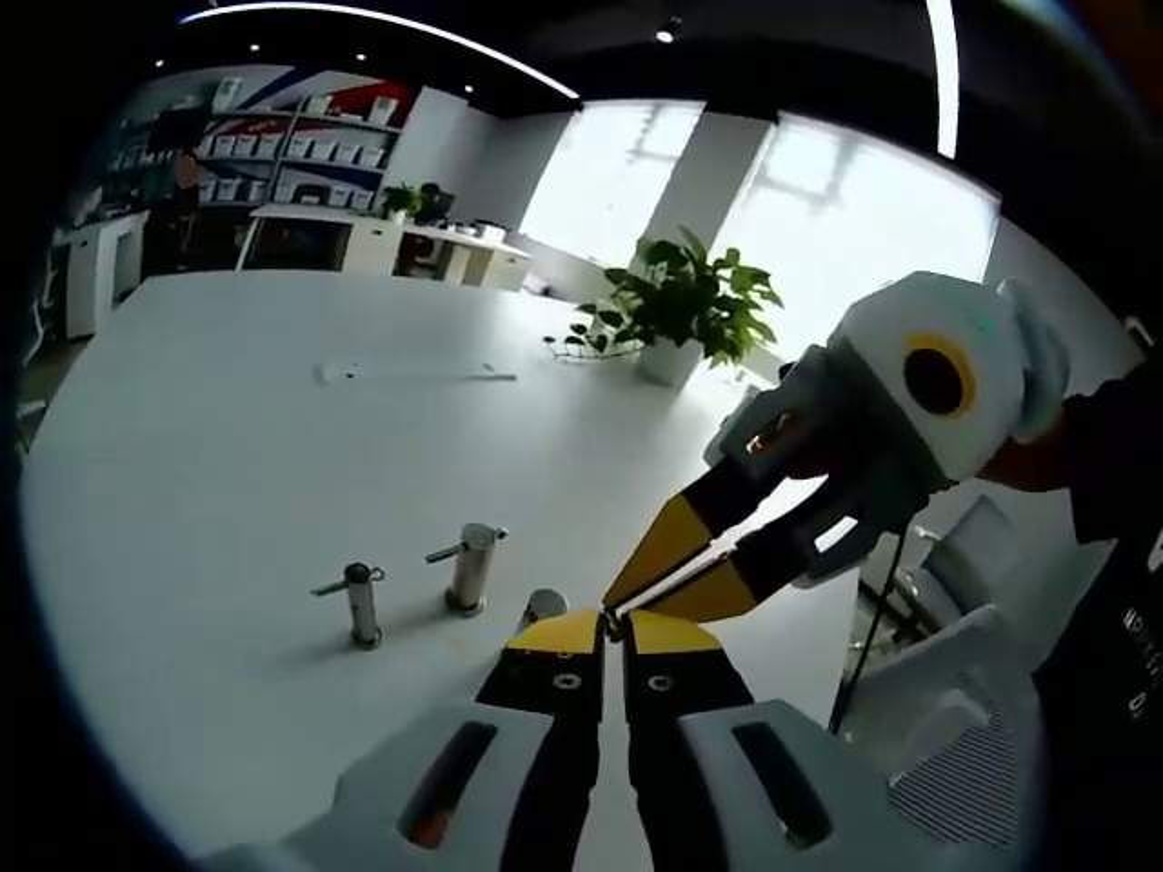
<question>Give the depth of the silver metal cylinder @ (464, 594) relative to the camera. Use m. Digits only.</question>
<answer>0.211</answer>
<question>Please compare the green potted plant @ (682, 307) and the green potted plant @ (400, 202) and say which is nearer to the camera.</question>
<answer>green potted plant @ (682, 307)</answer>
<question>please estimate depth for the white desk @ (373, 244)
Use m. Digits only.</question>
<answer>2.081</answer>
